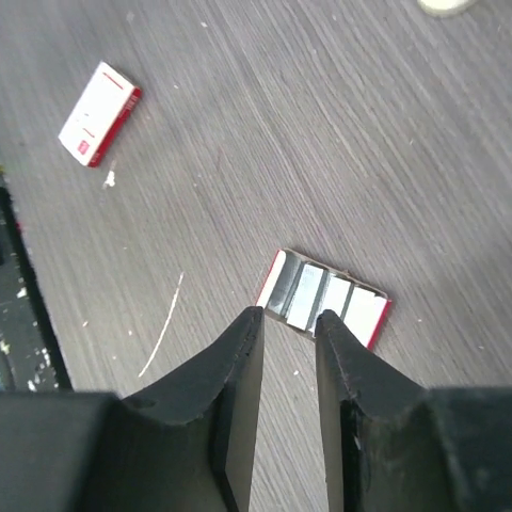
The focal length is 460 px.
gripper to the white-and-red box at pixel (111, 95): go left or go right? Answer: Left.
how far ahead of the gripper tips is the white-and-red box at pixel (111, 95) along its axis Answer: 0.217 m.
